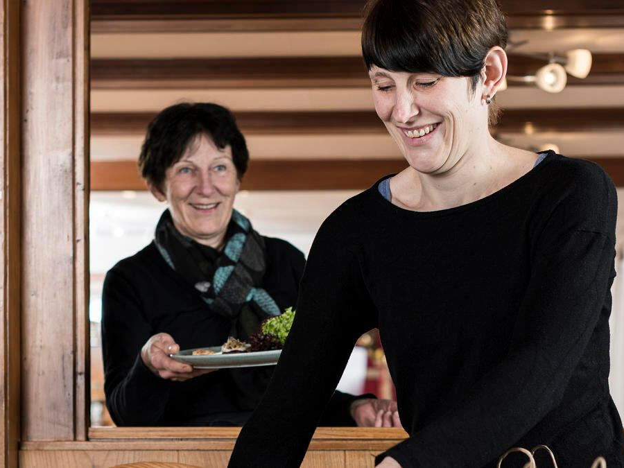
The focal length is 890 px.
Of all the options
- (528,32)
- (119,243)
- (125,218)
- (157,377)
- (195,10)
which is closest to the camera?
(157,377)

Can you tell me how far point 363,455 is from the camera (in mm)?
1979

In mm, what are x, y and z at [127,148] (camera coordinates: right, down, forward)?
(-1178, -546, 5702)

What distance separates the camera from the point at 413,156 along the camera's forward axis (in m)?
1.11

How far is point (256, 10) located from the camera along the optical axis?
2.75 m

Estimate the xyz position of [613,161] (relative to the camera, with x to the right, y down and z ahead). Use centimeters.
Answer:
(215, -52, 630)

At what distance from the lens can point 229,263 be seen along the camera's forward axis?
2.20 meters

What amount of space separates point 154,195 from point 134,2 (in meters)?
0.70

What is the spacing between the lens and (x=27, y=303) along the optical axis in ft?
6.51

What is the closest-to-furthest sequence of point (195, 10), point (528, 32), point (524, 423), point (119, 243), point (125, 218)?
point (524, 423)
point (195, 10)
point (528, 32)
point (119, 243)
point (125, 218)

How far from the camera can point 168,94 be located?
4934 millimetres

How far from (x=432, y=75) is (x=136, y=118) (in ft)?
14.2

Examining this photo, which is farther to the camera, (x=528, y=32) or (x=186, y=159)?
(x=528, y=32)

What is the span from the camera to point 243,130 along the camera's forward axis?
5280mm

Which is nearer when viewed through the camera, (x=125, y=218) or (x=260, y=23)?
(x=260, y=23)

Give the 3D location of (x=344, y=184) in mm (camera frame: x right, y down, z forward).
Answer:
(231, -345, 6216)

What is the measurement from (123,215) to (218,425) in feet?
16.0

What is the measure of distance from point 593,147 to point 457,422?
5420 millimetres

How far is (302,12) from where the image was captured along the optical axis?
268cm

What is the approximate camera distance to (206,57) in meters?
4.37

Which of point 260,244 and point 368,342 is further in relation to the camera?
point 368,342

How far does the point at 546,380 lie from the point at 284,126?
4.40 m

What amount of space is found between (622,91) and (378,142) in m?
1.56
